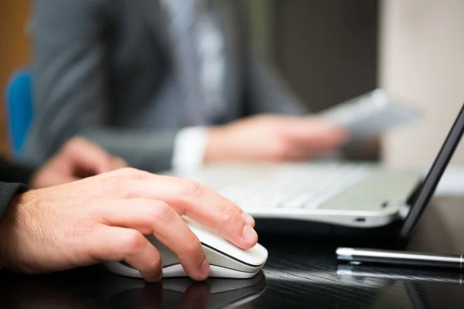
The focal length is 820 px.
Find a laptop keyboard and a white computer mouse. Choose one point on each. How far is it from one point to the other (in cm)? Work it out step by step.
Laptop keyboard: pixel (295, 185), depth ≈ 75.0 cm
White computer mouse: pixel (215, 256), depth ≈ 56.9 cm
Difference across the image ≈ 8.1 cm
Depth difference = 75.0 - 56.9 = 18.1 cm
Distance = √(difference across the image² + depth difference²) = √(8.1² + 18.1²) = 19.8 cm
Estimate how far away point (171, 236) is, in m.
0.554
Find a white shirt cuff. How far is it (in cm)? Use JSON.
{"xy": [189, 147], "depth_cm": 115.1}
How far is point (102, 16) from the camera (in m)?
1.240
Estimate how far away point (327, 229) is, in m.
0.633
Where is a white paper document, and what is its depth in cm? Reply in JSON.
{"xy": [370, 114], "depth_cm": 99.7}
